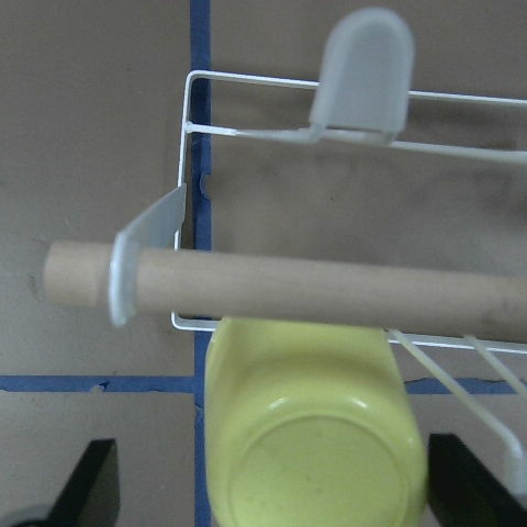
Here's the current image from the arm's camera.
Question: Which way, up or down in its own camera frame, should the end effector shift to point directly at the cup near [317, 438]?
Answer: up

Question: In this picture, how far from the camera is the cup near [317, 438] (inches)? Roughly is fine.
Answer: 5

